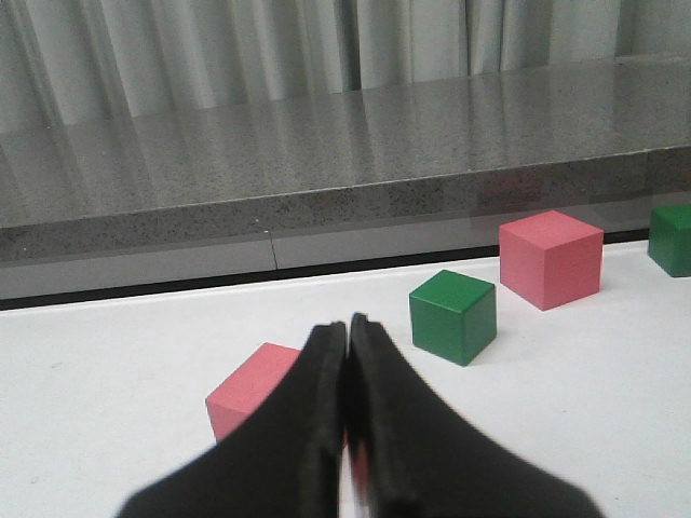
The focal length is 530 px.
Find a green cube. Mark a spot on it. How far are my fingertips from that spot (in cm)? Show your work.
Where the fingertips would meet: at (344, 388), depth ≈ 11.6 cm
Green cube: at (455, 304), depth ≈ 39.0 cm
Ahead = object depth - fingertip depth = 39.0 - 11.6 = 27.4 cm
Right of the fingertips ≈ 8.0 cm
Down from the fingertips ≈ 1.6 cm
Total distance = sqrt(ahead^2 + right^2 + down^2) = sqrt(27.4^2 + 8.0^2 + 1.6^2) = 28.6 cm
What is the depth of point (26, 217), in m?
0.555
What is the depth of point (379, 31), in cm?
106.3
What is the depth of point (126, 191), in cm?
59.4
